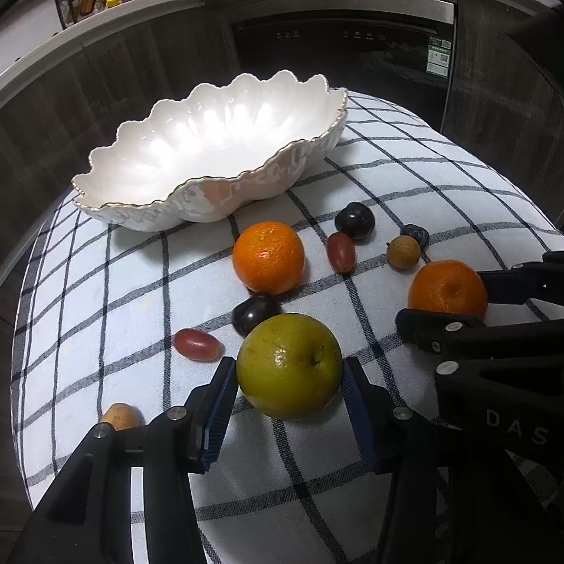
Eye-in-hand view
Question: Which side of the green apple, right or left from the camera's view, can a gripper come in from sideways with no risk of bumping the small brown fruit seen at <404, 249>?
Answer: Left.

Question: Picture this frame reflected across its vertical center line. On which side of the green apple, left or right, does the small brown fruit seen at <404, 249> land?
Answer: Left.

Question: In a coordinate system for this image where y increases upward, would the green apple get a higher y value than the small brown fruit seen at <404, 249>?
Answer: No.

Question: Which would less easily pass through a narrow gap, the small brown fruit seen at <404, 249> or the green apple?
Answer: The green apple.

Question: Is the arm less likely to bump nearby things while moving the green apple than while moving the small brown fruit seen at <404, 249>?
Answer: No.

